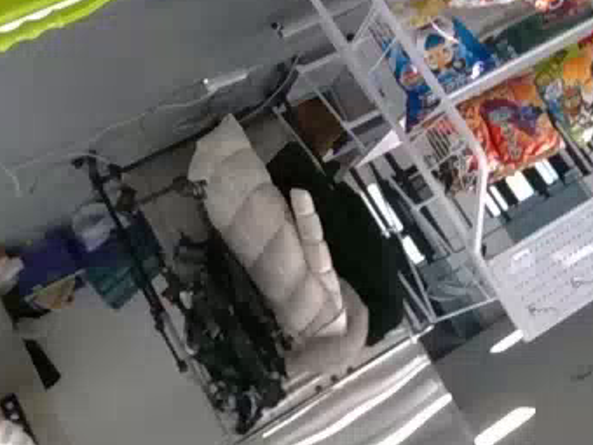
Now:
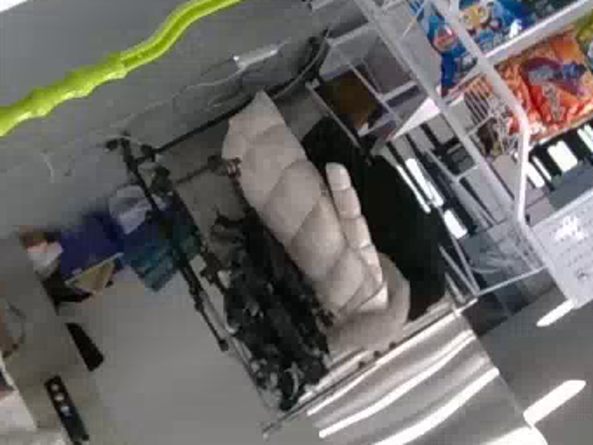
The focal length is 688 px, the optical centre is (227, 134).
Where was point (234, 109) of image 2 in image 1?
[201, 131]
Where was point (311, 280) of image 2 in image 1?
[272, 303]
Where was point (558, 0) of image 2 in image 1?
[518, 43]
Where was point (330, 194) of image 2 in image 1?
[293, 219]
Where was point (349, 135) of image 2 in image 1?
[314, 160]
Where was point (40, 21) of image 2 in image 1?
hidden
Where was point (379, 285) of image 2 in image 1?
[339, 310]
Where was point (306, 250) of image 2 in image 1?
[268, 273]
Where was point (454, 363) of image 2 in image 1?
[408, 388]
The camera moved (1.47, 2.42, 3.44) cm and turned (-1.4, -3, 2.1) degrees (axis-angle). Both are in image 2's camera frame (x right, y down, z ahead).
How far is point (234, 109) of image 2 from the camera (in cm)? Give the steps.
Same point in image 1: (201, 131)
Lens distortion: small
Corrected for the turn = (201, 131) rotated by (1.4, 3, -2.1) degrees = (237, 114)
Parallax in y = 114 - 109 = 5 px, too small to triangulate
Depth by eye ≈ 379.3 cm
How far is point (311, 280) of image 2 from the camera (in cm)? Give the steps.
Same point in image 1: (272, 303)
Lens distortion: small
Corrected for the turn = (272, 303) rotated by (1.4, 3, -2.1) degrees = (314, 284)
Parallax in y = 284 - 280 = 4 px, too small to triangulate
Depth by eye ≈ 342.6 cm
